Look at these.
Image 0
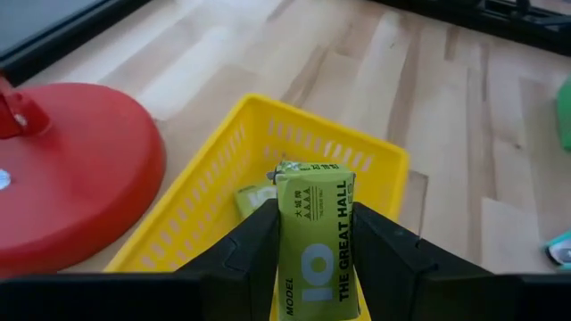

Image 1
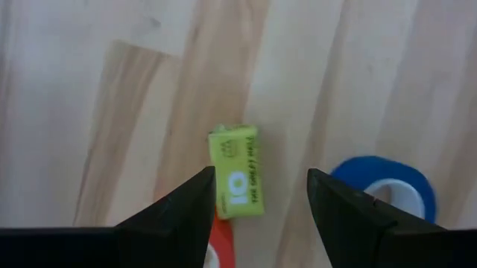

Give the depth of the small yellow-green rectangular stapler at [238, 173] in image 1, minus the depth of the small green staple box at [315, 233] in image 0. 0.046 meters.
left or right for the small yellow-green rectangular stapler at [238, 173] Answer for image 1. Left.
